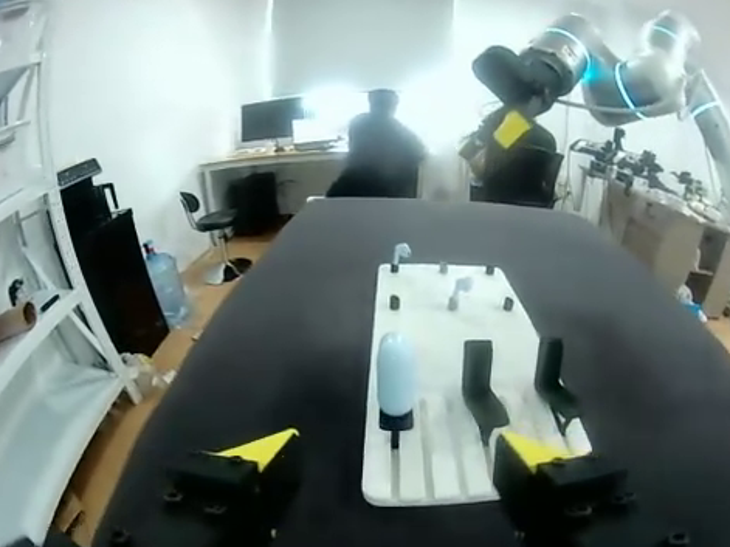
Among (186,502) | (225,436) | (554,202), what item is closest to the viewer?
(186,502)

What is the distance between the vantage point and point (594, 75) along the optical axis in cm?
33.7

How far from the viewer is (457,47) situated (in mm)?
2123

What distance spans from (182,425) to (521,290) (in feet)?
1.24

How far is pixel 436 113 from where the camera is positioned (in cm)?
240.4

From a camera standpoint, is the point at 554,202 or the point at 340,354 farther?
the point at 554,202

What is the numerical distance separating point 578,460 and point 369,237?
47.6cm

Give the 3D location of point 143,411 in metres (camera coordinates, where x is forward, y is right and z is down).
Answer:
(1.055, -0.959, 0.536)

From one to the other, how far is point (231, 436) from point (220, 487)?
0.16 meters

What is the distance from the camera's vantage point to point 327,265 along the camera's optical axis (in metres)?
0.43

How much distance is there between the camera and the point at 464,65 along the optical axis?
2.19m

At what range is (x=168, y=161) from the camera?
5.963ft

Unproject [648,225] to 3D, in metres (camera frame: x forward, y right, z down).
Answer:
(1.306, 1.567, -0.337)

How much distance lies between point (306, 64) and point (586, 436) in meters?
2.97

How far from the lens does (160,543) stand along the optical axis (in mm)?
42

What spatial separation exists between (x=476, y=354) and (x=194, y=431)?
0.22 meters

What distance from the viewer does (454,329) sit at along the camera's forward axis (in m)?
0.29

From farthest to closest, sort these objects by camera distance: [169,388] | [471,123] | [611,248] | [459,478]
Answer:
[471,123] → [611,248] → [169,388] → [459,478]

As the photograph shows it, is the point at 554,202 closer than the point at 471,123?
Yes

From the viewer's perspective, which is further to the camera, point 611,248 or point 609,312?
point 611,248

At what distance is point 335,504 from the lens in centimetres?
15.3

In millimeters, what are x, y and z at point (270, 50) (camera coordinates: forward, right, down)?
(2295, -867, -1982)

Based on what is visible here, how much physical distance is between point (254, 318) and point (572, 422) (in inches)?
12.22
